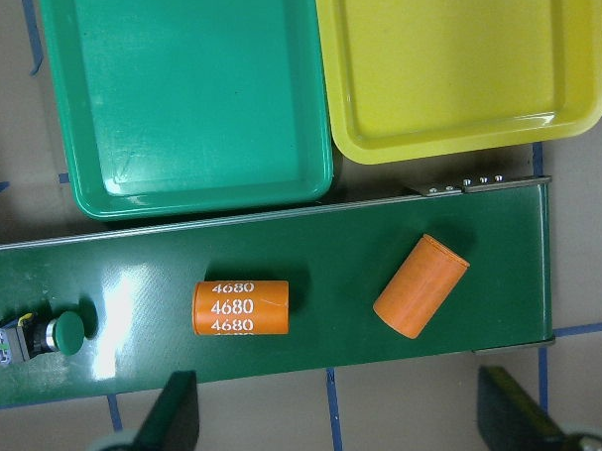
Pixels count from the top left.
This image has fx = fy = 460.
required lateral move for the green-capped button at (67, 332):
Left.
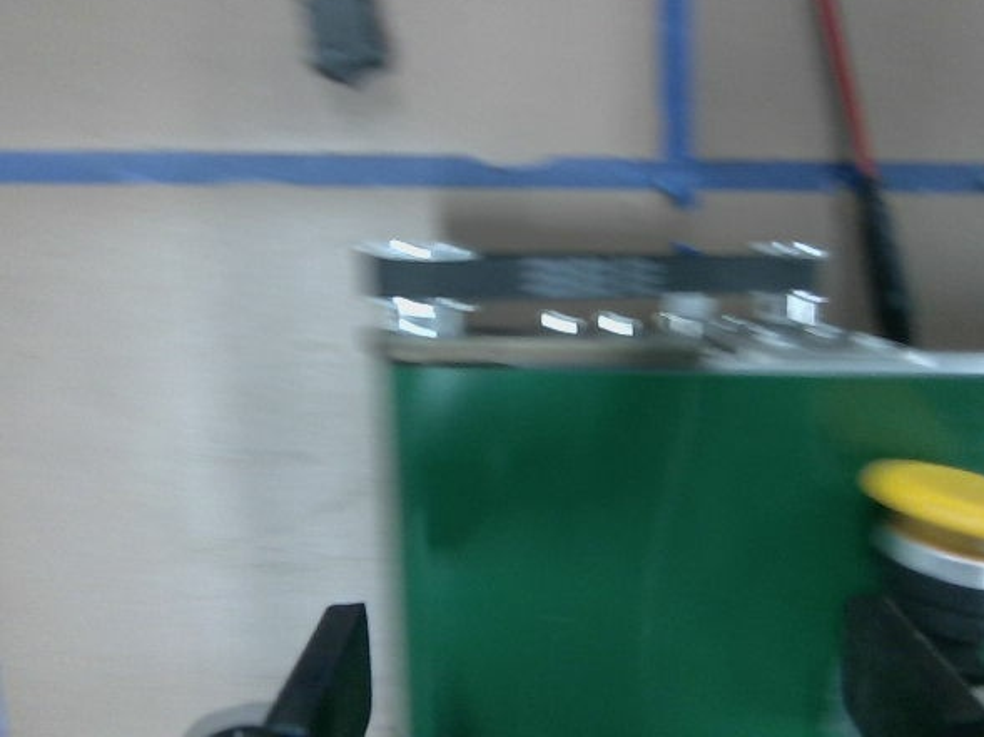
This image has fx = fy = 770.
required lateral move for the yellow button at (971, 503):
Right.
